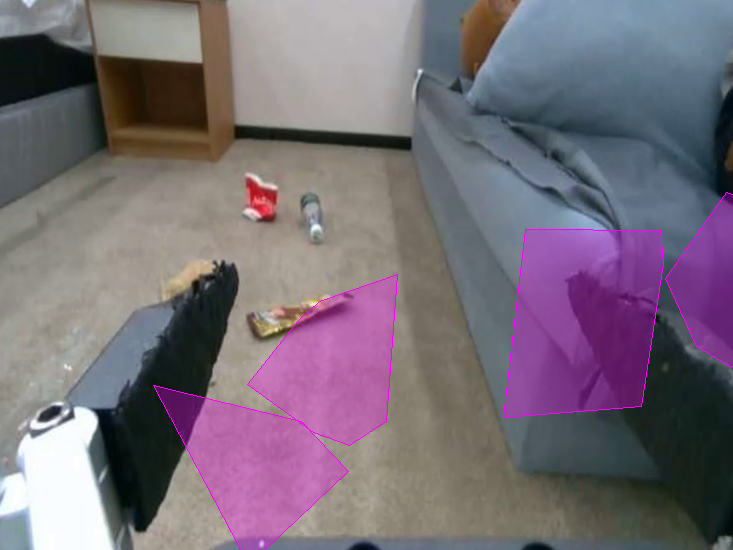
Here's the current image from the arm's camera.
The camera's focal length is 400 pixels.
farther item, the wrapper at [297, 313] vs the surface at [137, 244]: The surface at [137, 244].
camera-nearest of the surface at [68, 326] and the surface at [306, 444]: The surface at [306, 444].
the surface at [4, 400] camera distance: 24.1 inches.
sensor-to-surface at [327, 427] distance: 24.5 inches.
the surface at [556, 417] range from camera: 21.0 inches.
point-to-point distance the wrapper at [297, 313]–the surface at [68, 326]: 17.0 inches.
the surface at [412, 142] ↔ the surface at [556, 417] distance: 54.0 inches.
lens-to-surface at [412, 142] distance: 69.7 inches.
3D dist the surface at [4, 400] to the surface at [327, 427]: 19.7 inches.
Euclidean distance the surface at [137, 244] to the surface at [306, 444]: 27.5 inches.
